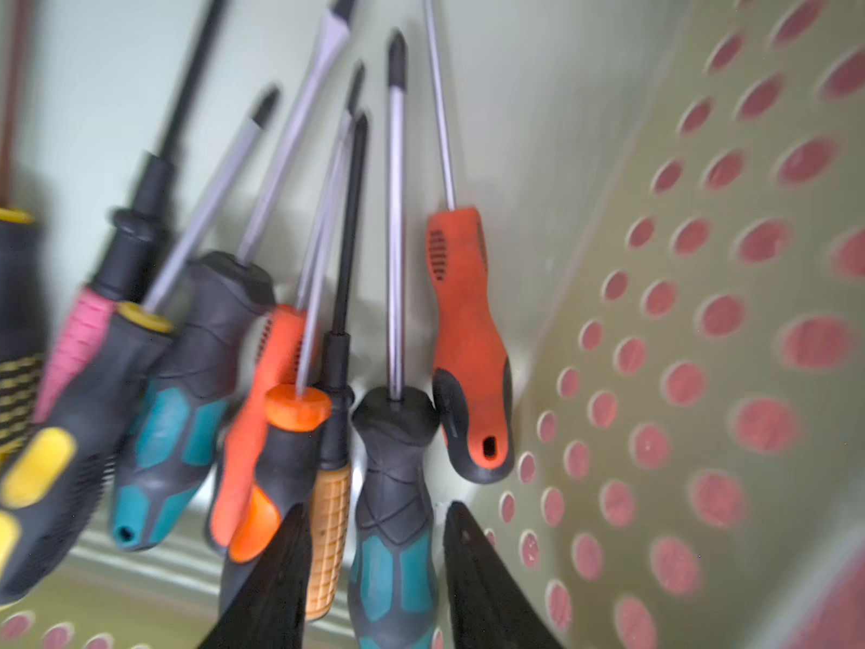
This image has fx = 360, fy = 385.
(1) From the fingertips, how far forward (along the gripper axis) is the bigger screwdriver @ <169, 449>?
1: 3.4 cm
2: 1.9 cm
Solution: 2: 1.9 cm
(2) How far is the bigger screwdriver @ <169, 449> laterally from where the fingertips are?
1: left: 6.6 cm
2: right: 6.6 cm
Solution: 1: left: 6.6 cm
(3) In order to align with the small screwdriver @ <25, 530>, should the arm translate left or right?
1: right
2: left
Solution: 2: left
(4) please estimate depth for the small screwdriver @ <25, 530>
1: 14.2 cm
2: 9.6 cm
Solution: 2: 9.6 cm
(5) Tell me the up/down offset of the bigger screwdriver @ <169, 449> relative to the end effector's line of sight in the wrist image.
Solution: up: 0.6 cm
